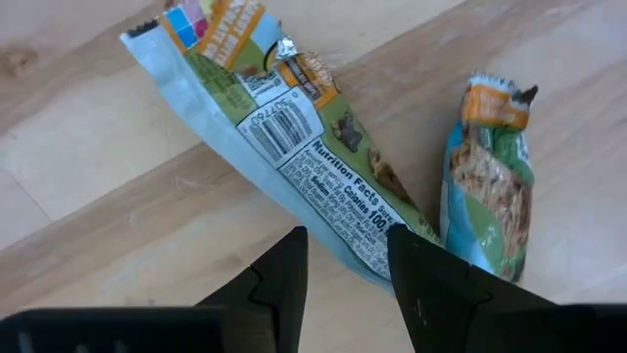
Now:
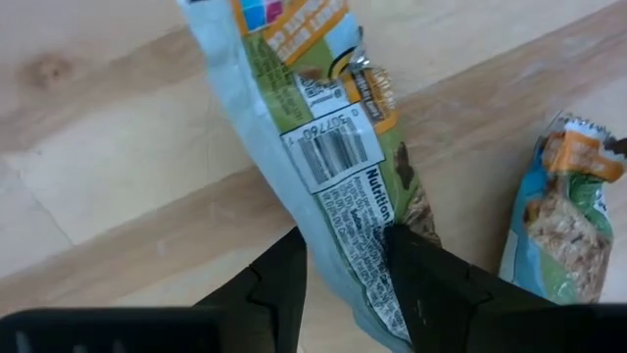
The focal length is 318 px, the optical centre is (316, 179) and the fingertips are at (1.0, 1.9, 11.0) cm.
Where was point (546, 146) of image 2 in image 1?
[463, 101]
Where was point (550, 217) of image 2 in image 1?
[468, 162]
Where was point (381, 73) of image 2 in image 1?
[311, 55]
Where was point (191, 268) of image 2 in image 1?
[162, 236]
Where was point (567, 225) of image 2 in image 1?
[483, 168]
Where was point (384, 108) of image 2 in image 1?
[320, 86]
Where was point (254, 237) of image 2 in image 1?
[220, 202]
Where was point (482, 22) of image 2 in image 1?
out of view
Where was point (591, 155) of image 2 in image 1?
[505, 108]
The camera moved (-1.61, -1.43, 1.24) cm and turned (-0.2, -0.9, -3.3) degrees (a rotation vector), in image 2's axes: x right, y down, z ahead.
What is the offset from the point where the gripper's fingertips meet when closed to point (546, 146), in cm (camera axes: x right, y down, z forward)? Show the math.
In image 1: (463, 101)
Lens distortion: small
Without the rotation = (463, 101) rotated by (0.2, 0.9, 3.3) degrees = (474, 108)
Disparity in x = 474 - 546 = -72 px
Pixels from centre = 474 - 316 = 158 px
Depth = (focal length * move right - pixels from centre * move ahead) / disparity = (318 * (-1.61) - 158 * 1.24) / (-72) = (-511.98 - 195.92) / (-72) = -707.9 / (-72) = 9.8 cm
Right of the camera = (x - centre x) * depth / focal length = (546 - 316) * 9.8 / 318 = 7.1 cm
Down from the camera = (y - centre y) * depth / focal length = (146 - 179) * 9.8 / 318 = -1.0 cm
From the fingertips = (right, down, depth) - fingertips = (7.1, -1.0, 9.8) - (1.0, 1.9, 11.0) = (6.1, -2.9, -1.2) cm
Between the fingers? no
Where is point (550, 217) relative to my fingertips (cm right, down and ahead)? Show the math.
In image 1: (468, 162)
Lens distortion: small
Without the rotation = (468, 162) rotated by (0.2, 0.9, 3.3) degrees = (475, 170)
Disparity in x = 475 - 550 = -75 px
Pixels from centre = 475 - 316 = 159 px
Depth = (focal length * move right - pixels from centre * move ahead) / disparity = (318 * (-1.61) - 159 * 1.24) / (-75) = (-511.98 - 197.16) / (-75) = -709.14 / (-75) = 9.5 cm
Right of the camera = (x - centre x) * depth / focal length = (550 - 316) * 9.5 / 318 = 7.0 cm
Down from the camera = (y - centre y) * depth / focal length = (217 - 179) * 9.5 / 318 = 1.1 cm
From the fingertips = (right, down, depth) - fingertips = (7.0, 1.1, 9.5) - (1.0, 1.9, 11.0) = (6.0, -0.8, -1.5) cm
Between the fingers? no
